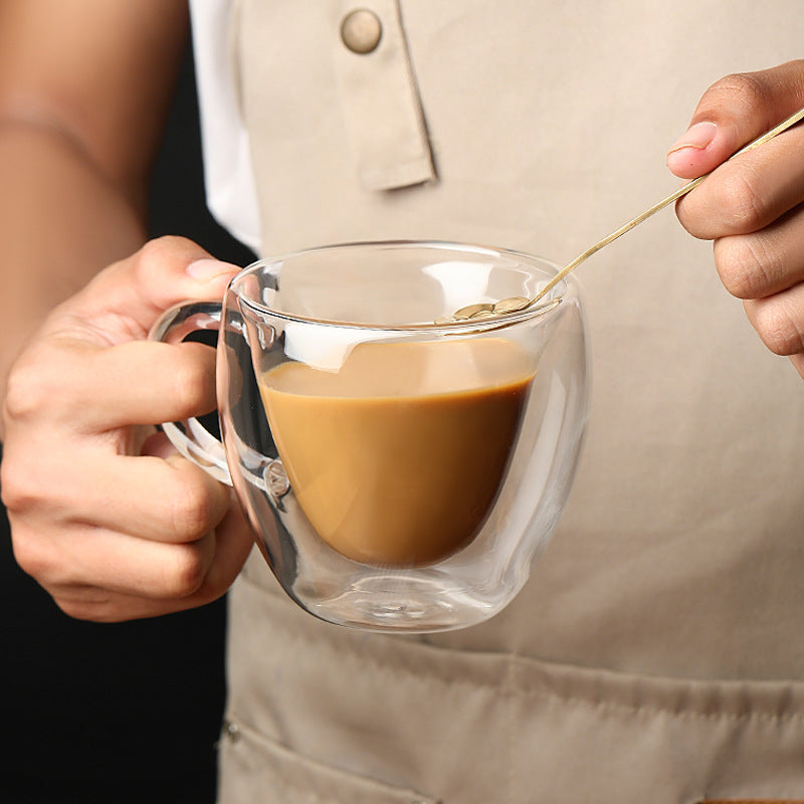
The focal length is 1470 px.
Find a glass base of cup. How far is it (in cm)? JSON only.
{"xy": [401, 605], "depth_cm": 36.9}
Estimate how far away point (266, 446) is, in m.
0.36
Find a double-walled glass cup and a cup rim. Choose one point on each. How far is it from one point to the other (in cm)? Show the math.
Double-walled glass cup: at (393, 425), depth ≈ 33.5 cm
Cup rim: at (416, 327), depth ≈ 31.8 cm
Offset across the image ≈ 2.2 cm
Depth offset = 33.5 − 31.8 = 1.7 cm
Straight-line distance = √(offset across the image² + depth offset²) = √(2.2² + 1.7²) = 2.8 cm
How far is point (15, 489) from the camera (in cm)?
40.3
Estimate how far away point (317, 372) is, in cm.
33.7
